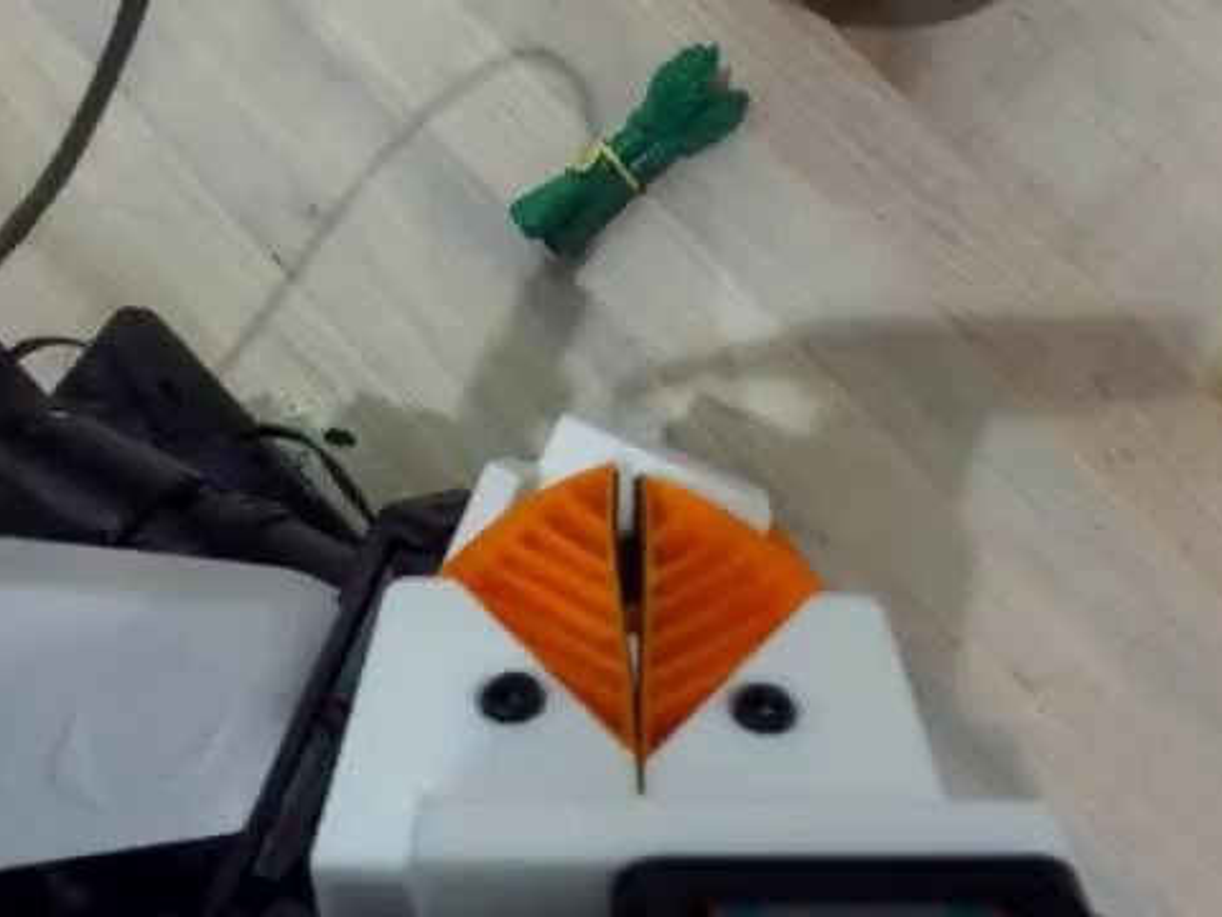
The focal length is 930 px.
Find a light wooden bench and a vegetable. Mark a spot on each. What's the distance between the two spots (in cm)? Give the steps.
Light wooden bench: at (1116, 640), depth ~ 35.2 cm
Vegetable: at (625, 154), depth ~ 35.4 cm
Difference in the image plane ~ 26.2 cm
Depth difference = 35.4 - 35.2 = 0.2 cm
Distance = sqrt(difference in the image plane**2 + depth difference**2) = sqrt(26.2**2 + 0.2**2) = 26.2 cm
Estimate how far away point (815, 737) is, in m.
0.114
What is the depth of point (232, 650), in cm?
18.4
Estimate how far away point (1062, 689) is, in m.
0.358
